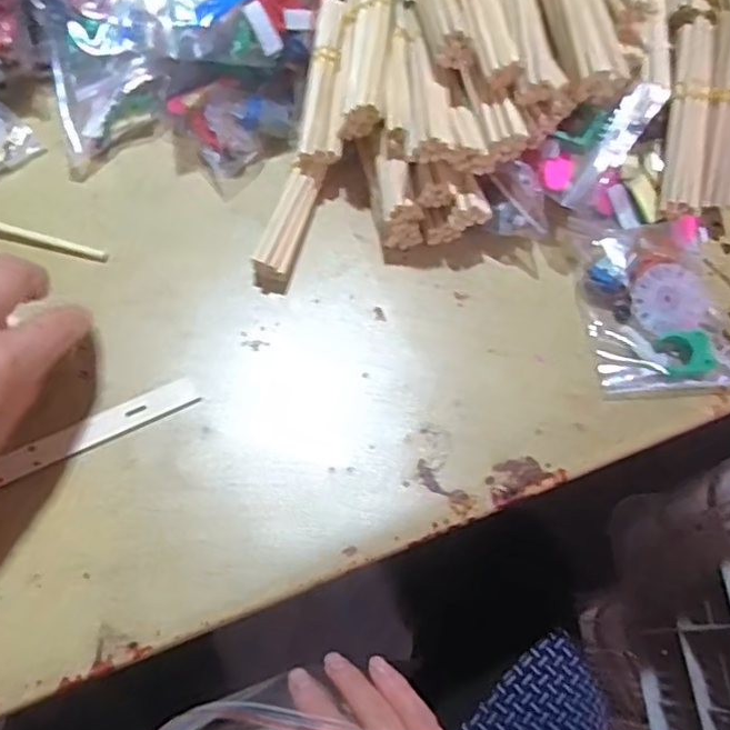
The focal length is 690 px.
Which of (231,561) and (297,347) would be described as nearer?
(231,561)

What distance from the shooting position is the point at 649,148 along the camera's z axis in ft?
1.375

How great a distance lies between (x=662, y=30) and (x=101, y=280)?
0.347 m

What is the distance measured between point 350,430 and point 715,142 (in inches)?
10.27

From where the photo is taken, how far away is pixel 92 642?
31.3 centimetres

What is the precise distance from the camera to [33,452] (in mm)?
347

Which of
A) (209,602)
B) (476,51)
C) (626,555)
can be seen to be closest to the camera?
(209,602)

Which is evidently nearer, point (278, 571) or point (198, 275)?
point (278, 571)

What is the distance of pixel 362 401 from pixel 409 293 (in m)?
0.072

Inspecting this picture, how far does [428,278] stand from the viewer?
40.3 cm

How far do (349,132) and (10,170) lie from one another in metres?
0.210

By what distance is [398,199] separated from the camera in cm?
37.8

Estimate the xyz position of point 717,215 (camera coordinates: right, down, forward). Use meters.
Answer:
(0.212, -0.090, 0.431)

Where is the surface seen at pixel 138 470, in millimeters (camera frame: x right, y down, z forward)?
(-118, 55, 349)

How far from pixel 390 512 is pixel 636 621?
1.707ft

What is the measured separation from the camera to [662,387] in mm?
374

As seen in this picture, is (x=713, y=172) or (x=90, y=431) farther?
(x=713, y=172)

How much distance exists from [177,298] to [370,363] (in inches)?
4.60

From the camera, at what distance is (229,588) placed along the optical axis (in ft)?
1.077

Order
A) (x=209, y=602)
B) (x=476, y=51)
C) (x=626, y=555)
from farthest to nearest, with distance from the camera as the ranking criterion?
(x=626, y=555) → (x=476, y=51) → (x=209, y=602)

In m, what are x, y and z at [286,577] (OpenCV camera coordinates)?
(-0.039, 0.104, 0.332)

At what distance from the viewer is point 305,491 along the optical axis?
348 mm

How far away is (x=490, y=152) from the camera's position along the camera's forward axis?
1.216 ft
